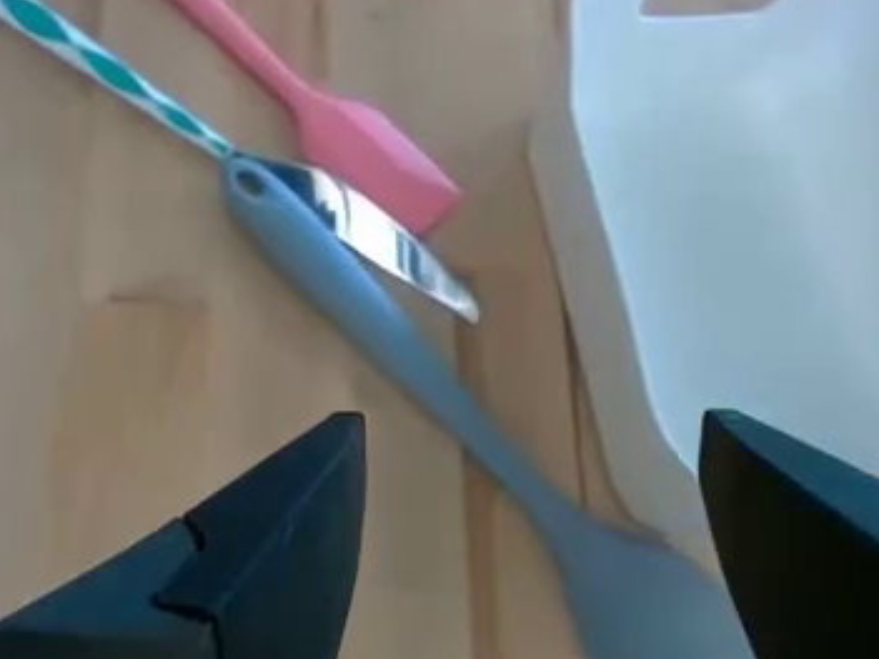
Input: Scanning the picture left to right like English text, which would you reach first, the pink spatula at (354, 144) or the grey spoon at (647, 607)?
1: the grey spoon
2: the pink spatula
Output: 2
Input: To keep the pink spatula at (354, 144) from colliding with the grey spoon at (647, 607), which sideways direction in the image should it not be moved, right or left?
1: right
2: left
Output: 1
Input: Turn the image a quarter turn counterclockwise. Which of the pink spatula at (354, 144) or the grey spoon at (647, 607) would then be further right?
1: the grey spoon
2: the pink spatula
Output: 1
